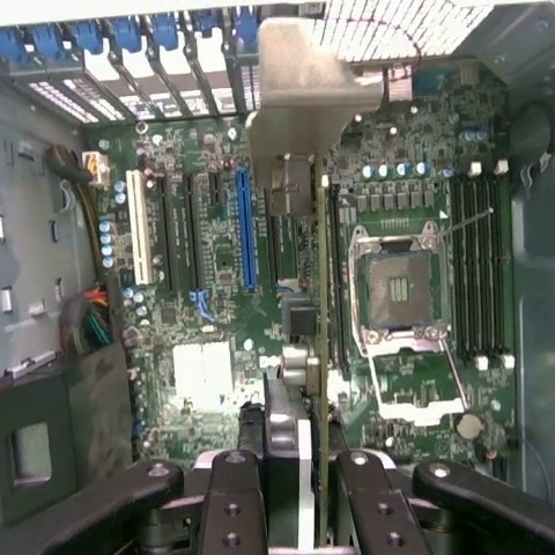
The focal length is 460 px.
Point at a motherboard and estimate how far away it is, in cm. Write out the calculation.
Pixel: (204, 259)
Opposite edges: (118, 279), (510, 262)
Size in the image = sqrt((510 - 118)**2 + (279 - 262)**2) = 392 px
Actual size ~ 30.7 cm
Distance from the camera = focal length * actual size / size in the image = 460 * 30.7 / 392 = 36.0 cm
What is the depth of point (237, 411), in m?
0.365
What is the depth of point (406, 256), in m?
0.354
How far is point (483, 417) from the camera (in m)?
0.364
